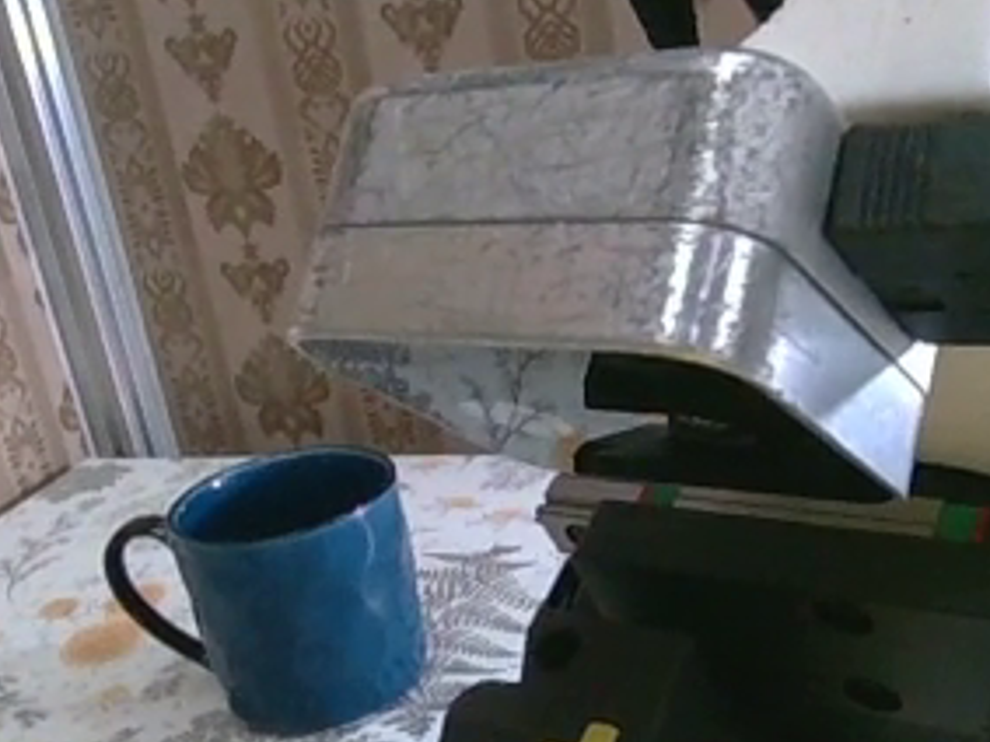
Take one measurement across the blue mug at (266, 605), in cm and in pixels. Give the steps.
Physical size ~ 11.3 cm
Endpoints: (238, 463), (292, 734)
Size in pixels = sqrt((292 - 238)**2 + (734 - 463)**2) = 276 px
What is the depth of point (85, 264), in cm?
83.9
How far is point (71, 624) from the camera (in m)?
0.64
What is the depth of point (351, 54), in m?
0.74
